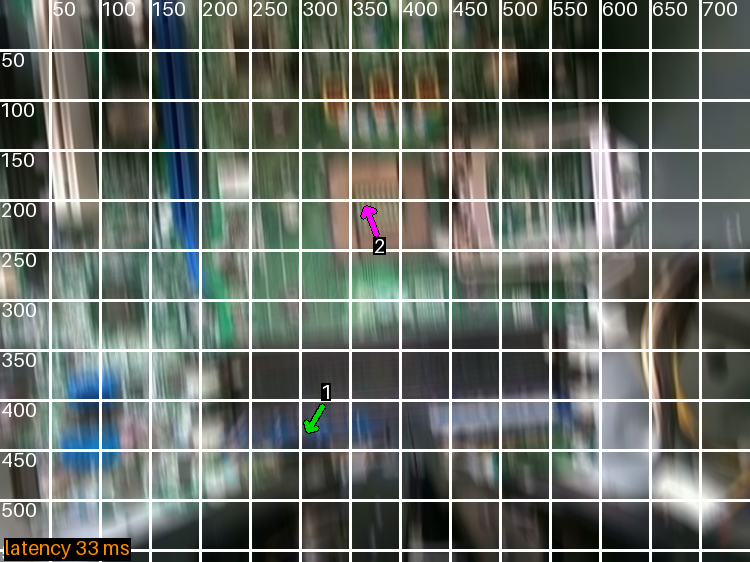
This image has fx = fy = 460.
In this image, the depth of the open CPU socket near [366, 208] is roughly 7.4 inches.
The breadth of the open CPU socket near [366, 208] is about 1.5 inches.
